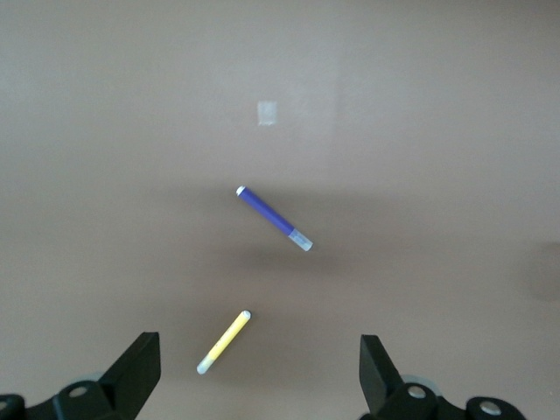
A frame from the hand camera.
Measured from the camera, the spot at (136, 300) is 53cm away.
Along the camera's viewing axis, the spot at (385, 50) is 43cm out.
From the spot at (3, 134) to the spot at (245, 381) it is 52cm.
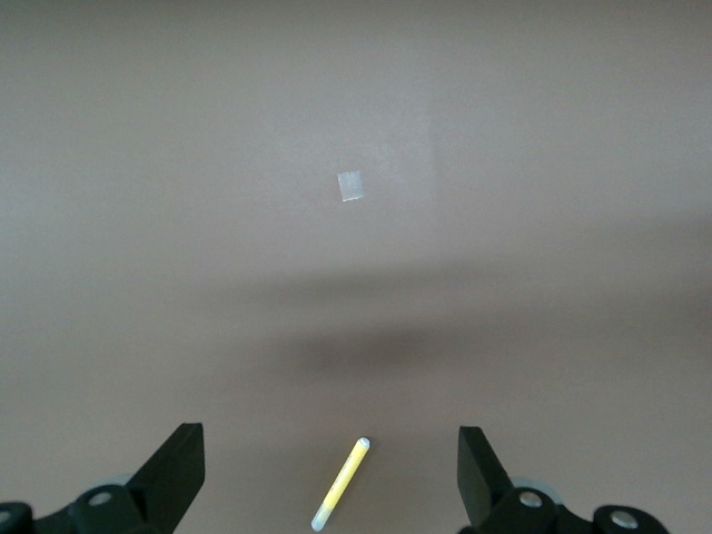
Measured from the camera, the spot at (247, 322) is 50cm away.
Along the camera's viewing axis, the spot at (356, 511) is 53cm out.
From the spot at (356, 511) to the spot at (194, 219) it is 40cm.
